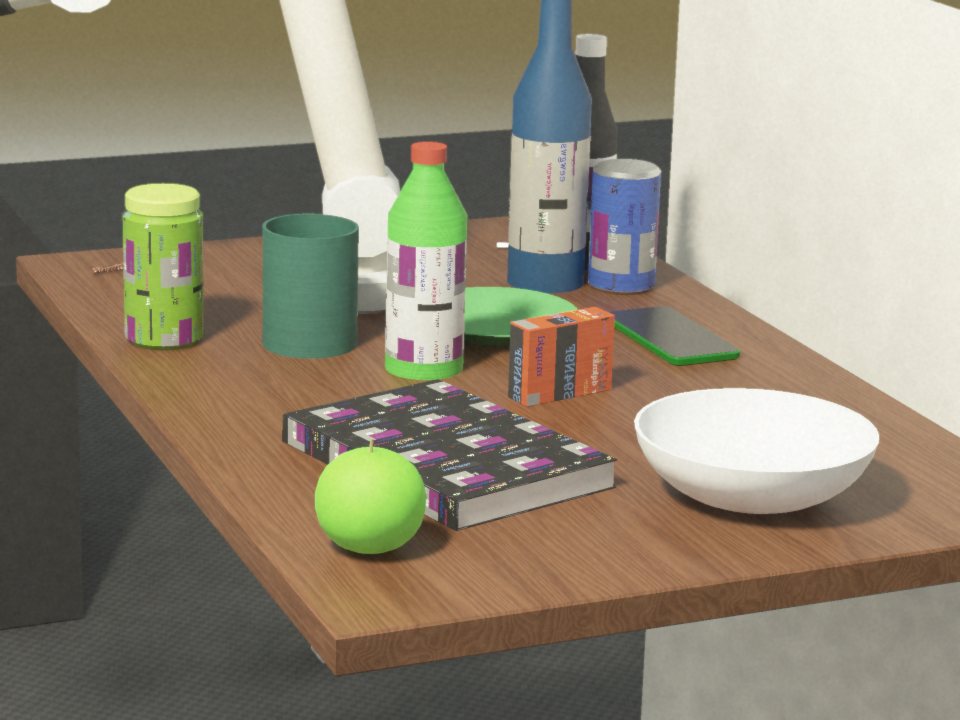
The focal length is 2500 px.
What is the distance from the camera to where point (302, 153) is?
22.331 feet

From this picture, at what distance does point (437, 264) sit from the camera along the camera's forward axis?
2.146m

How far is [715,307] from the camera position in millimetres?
2406

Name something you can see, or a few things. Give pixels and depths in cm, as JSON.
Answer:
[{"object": "box", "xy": [560, 356], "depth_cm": 212.3}, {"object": "can", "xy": [624, 226], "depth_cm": 241.0}]

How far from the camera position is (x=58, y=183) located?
253.01 inches

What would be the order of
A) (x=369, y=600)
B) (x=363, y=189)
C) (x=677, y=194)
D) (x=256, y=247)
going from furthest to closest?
(x=677, y=194), (x=256, y=247), (x=363, y=189), (x=369, y=600)

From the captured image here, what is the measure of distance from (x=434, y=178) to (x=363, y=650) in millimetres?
580

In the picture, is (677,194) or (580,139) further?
(677,194)

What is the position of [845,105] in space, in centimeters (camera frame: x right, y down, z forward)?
(35.3, -24.6, 241.9)

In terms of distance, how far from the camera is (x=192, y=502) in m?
4.370

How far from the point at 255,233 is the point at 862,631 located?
3706mm

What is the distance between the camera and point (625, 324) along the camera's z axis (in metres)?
2.319

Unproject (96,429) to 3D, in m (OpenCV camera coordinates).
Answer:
(-0.721, 0.131, 4.705)

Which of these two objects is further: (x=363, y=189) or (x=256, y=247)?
(x=256, y=247)

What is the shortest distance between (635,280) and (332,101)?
35.2 centimetres

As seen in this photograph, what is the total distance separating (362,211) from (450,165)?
4415 millimetres

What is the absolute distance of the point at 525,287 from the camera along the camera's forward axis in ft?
8.002

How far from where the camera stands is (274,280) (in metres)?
2.214
